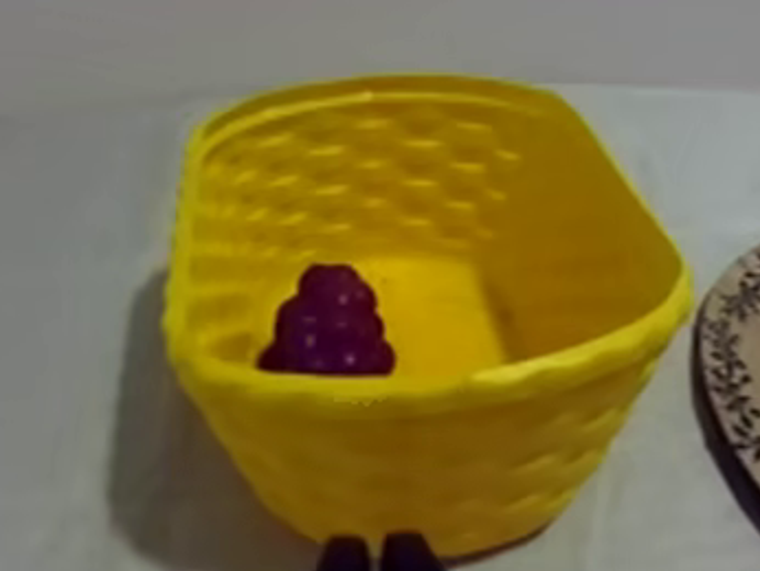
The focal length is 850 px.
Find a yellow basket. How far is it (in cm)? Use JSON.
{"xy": [431, 178], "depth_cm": 45.8}
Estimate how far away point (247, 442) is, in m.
0.287
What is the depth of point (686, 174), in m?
0.562
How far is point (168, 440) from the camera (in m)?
0.397
